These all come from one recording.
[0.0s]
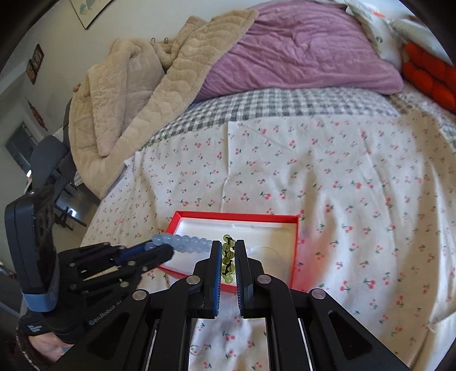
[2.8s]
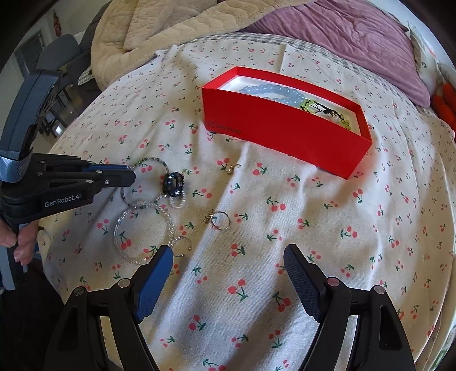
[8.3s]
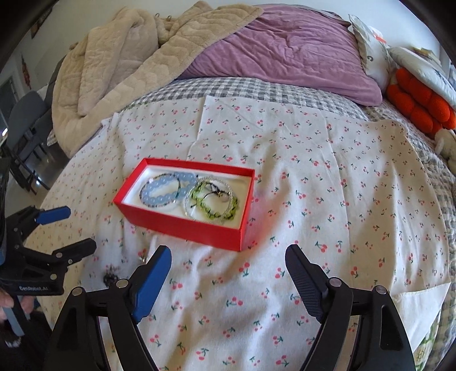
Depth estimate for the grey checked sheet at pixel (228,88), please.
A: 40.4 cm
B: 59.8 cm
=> A
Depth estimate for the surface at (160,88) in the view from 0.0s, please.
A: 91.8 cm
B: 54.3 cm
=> B
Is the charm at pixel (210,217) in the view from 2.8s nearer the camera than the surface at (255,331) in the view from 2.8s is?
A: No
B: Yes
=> A
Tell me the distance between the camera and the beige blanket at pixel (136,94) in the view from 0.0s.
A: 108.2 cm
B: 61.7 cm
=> B
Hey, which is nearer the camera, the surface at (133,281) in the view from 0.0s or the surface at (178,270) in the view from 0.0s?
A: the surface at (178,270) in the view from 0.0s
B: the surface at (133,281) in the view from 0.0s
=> B
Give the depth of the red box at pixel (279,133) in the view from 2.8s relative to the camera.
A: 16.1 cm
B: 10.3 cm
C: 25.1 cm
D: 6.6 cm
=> A
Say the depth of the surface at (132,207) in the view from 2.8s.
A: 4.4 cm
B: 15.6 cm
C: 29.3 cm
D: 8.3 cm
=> B
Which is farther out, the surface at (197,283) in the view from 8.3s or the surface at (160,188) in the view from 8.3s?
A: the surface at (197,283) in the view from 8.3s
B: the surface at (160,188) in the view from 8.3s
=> B
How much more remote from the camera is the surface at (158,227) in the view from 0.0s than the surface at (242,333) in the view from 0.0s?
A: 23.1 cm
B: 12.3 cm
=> B
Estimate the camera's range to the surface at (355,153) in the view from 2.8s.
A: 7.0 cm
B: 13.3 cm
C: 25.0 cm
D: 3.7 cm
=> B
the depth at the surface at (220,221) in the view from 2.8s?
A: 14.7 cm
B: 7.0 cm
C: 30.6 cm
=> A
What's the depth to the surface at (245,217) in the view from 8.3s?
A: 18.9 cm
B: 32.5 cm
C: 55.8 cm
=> A
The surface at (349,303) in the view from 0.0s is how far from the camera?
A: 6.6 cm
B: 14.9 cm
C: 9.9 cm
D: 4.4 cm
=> B
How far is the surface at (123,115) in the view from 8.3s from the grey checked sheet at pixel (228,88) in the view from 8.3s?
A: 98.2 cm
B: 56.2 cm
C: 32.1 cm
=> C
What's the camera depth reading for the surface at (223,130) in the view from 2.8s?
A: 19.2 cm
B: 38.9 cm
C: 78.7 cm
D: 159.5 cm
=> A
